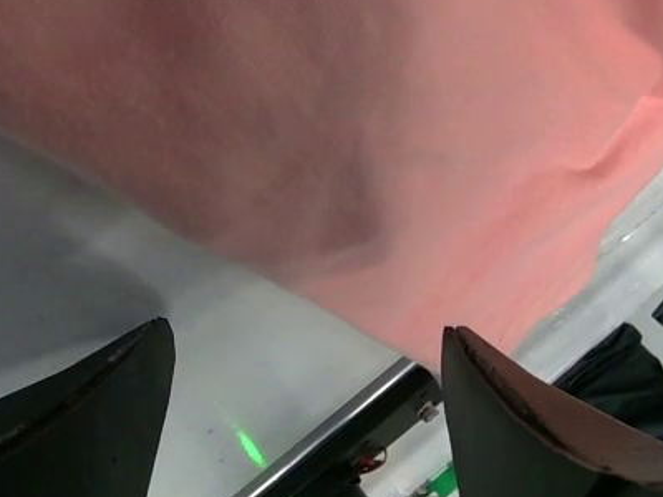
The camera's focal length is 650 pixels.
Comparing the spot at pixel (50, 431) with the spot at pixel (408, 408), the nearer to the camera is the spot at pixel (50, 431).
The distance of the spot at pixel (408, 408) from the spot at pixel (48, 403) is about twenty-seven centimetres.
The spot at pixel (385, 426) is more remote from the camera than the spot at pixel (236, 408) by twelve centimetres.
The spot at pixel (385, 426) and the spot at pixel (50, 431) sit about twenty-eight centimetres from each other.
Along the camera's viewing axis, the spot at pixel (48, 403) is nine centimetres out.
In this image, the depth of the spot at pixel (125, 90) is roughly nine centimetres.
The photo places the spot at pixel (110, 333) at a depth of fourteen centimetres.
